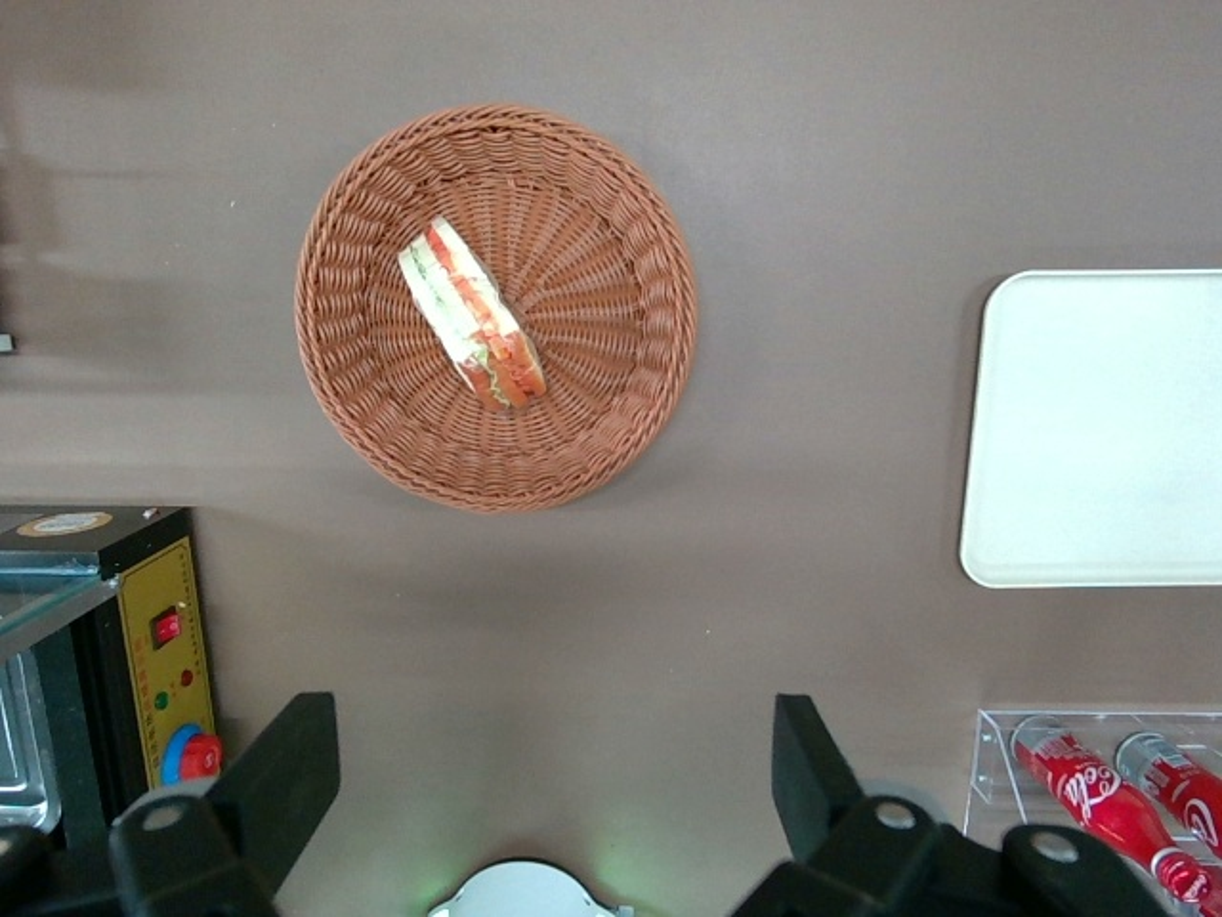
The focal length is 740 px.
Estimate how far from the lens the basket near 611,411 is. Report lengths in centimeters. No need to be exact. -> It's about 59 centimeters away.
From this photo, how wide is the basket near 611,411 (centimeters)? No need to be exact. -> Around 29 centimeters across.
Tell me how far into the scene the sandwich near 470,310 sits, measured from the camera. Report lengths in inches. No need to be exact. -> I'd say 19 inches.
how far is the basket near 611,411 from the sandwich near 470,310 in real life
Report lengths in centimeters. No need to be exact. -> approx 15 centimeters
